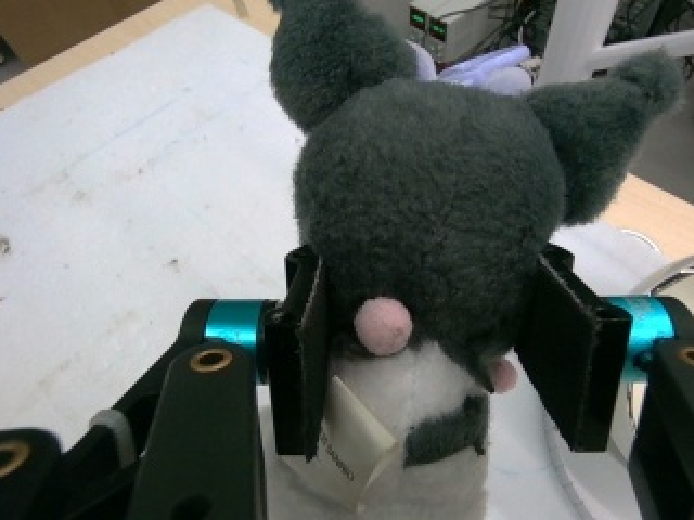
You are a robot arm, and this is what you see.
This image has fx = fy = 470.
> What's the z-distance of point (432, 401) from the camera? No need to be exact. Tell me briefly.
The z-distance from the camera to point (432, 401) is 3 in.
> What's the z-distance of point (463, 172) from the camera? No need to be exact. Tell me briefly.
The z-distance from the camera to point (463, 172) is 3 in.
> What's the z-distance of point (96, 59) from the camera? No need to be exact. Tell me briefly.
The z-distance from the camera to point (96, 59) is 22 in.
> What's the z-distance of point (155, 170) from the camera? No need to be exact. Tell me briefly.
The z-distance from the camera to point (155, 170) is 17 in.
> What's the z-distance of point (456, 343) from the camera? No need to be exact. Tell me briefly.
The z-distance from the camera to point (456, 343) is 3 in.
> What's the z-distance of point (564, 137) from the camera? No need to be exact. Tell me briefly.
The z-distance from the camera to point (564, 137) is 3 in.
